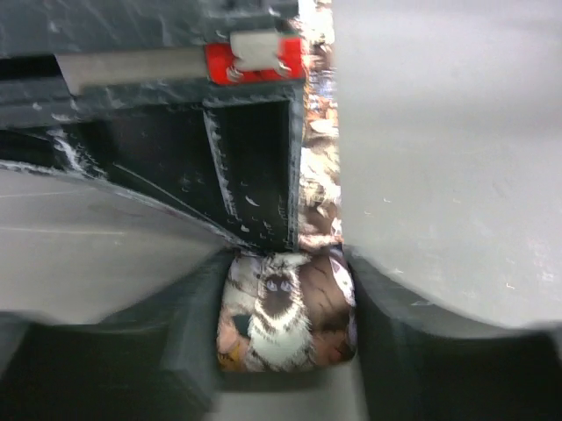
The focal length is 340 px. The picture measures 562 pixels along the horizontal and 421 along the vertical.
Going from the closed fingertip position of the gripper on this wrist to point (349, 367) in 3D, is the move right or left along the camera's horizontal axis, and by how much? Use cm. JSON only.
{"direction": "right", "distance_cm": 2.5}

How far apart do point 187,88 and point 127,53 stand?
12mm

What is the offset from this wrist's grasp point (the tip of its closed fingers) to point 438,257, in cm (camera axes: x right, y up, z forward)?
(7.0, -0.2, 0.8)

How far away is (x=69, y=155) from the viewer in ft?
0.285

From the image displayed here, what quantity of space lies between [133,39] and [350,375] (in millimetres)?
134

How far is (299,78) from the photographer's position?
71 mm

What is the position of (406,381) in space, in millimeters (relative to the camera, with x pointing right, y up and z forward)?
(22, -32, 63)

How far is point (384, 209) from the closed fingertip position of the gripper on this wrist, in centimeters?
5.3

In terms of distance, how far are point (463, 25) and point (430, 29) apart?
0.024m

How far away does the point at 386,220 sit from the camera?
163 mm

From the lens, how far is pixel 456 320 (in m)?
0.071

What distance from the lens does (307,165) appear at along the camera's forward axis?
16.5 centimetres

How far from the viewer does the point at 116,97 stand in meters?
0.071

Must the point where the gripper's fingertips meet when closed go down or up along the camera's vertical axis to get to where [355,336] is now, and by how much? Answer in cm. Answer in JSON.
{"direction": "down", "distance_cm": 2.1}

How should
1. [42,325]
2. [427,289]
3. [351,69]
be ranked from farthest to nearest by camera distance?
1. [351,69]
2. [427,289]
3. [42,325]

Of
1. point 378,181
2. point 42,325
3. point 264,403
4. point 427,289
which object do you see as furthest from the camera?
point 378,181

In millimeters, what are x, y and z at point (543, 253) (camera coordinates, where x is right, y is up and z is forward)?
(123, -20, 161)

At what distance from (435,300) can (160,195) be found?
4.79 inches

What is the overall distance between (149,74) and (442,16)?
22.8 cm

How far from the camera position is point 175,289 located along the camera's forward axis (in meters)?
0.096

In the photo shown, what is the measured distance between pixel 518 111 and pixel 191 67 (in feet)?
0.660

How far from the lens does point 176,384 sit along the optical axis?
2.77 inches

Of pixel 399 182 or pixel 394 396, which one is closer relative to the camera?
pixel 394 396

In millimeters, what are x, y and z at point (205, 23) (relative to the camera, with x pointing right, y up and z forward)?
(-14, 34, 61)

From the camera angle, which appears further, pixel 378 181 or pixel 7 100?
pixel 378 181

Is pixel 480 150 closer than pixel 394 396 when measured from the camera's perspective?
No

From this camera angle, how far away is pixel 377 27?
0.216 m
